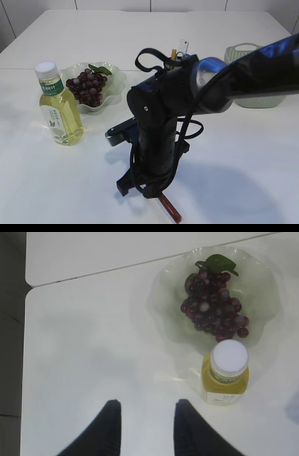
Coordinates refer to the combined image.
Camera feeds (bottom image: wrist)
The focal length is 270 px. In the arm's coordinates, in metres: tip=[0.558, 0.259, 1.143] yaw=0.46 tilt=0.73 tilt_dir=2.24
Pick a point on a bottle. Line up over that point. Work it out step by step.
Bottle: at (227, 373)
Where the gripper would land: (184, 439)
Offset right in the picture ≈ 0.059 m
Offset up in the picture ≈ 0.065 m
Picture right, in the arm's axes = (cos(yaw), sin(yaw)) = (cos(0.46), sin(0.46)) = (0.896, 0.444)
Picture up, in the arm's axes = (-sin(yaw), cos(yaw)) = (-0.444, 0.896)
Move = offset right × picture right + offset up × picture up = 0.059 × (0.896, 0.444) + 0.065 × (-0.444, 0.896) = (0.024, 0.084) m
New position = tip + move = (0.558, 0.259) + (0.024, 0.084) = (0.582, 0.343) m
Distance to move = √(0.024² + 0.084²) = 0.087 m
Lined up to begin with (within 0.02 m)? 0.087 ≥ 0.02, so no
